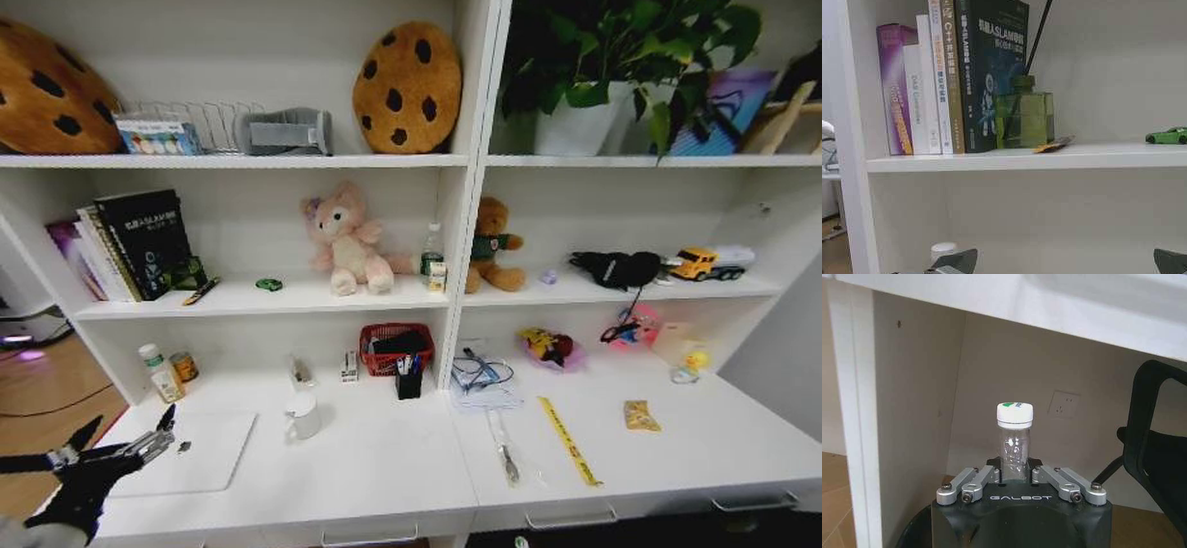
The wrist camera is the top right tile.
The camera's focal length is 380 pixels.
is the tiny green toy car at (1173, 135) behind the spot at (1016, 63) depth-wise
No

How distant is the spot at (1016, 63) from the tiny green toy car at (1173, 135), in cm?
31.1cm

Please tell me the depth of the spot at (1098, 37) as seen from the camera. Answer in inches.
27.6in

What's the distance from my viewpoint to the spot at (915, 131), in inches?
24.6in

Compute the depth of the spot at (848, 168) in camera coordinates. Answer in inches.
35.2in

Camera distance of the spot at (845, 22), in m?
0.578m

